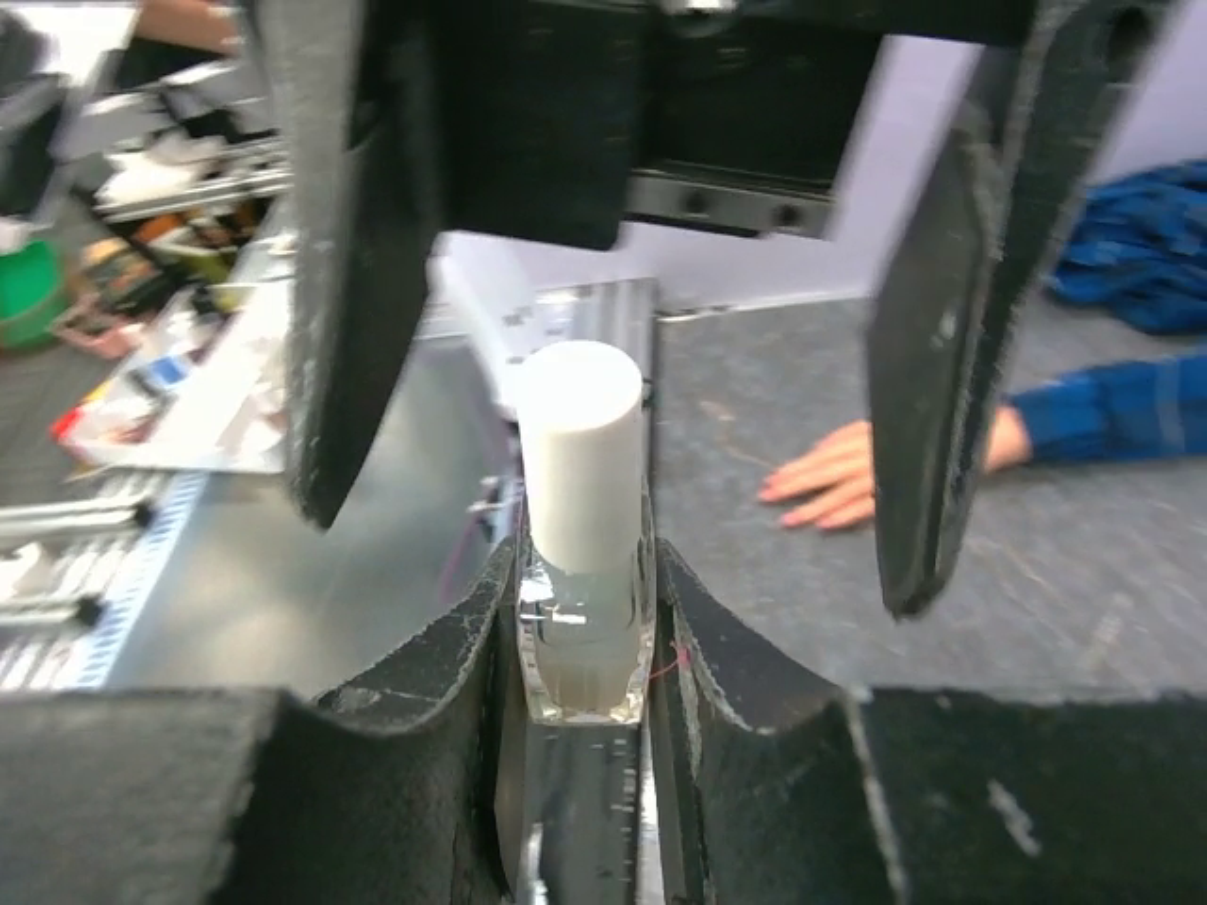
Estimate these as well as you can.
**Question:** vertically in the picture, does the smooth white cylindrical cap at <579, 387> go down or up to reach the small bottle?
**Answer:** down

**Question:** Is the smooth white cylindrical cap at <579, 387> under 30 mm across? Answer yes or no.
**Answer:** Yes.

